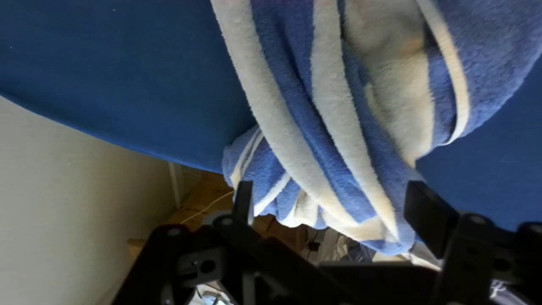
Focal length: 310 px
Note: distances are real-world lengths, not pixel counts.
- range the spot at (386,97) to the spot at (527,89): 5.0 inches
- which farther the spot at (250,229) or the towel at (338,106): the towel at (338,106)
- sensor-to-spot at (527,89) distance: 10.3 inches
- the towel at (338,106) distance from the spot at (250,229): 6.0 inches
